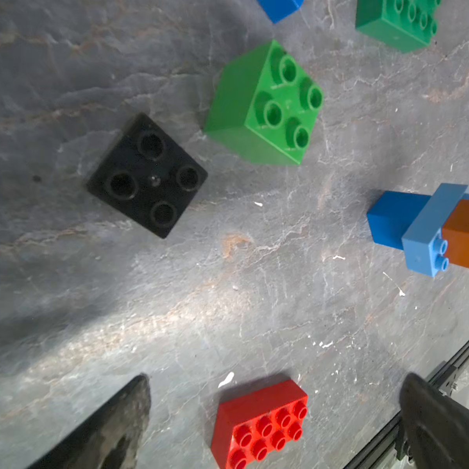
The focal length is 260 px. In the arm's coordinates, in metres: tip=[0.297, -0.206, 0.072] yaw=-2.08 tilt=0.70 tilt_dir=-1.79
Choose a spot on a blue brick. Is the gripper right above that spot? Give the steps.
Blue brick: at (425, 246)
Going straight down, the gripper lands at: (200, 309)
Gap right in the image ≈ 0.136 m
Gap up in the image ≈ 0.020 m
Image right, in the arm's axes = (cos(yaw), sin(yaw)) = (cos(-2.08), sin(-2.08)) = (-0.487, -0.873)
Image up, in the arm's axes = (-sin(yaw), cos(yaw)) = (0.873, -0.487)
Move = gap right × image right + gap up × image up = 0.136 × (-0.487, -0.873) + 0.020 × (0.873, -0.487) = (-0.049, -0.128) m
Goal = tip + move = (0.297, -0.206) + (-0.049, -0.128) = (0.248, -0.334) m
Distance to move = √((-0.049)² + (-0.128)²) = 0.137 m
Lined up (within 0.02 m)? 0.137 ≥ 0.02, so no
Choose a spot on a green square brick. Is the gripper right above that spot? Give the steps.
Green square brick: at (266, 104)
Going straight down, the gripper lands at: (200, 309)
Gap right in the image ≈ 0.014 m
Gap up in the image ≈ 0.092 m
Image right, in the arm's axes = (cos(yaw), sin(yaw)) = (cos(-2.08), sin(-2.08)) = (-0.487, -0.873)
Image up, in the arm's axes = (-sin(yaw), cos(yaw)) = (0.873, -0.487)
Move = gap right × image right + gap up × image up = 0.014 × (-0.487, -0.873) + 0.092 × (0.873, -0.487) = (0.073, -0.057) m
Goal = tip + move = (0.297, -0.206) + (0.073, -0.057) = (0.370, -0.263) m
Distance to move = √(0.073² + (-0.057)²) = 0.093 m
Lined up (within 0.02 m)? 0.093 ≥ 0.02, so no
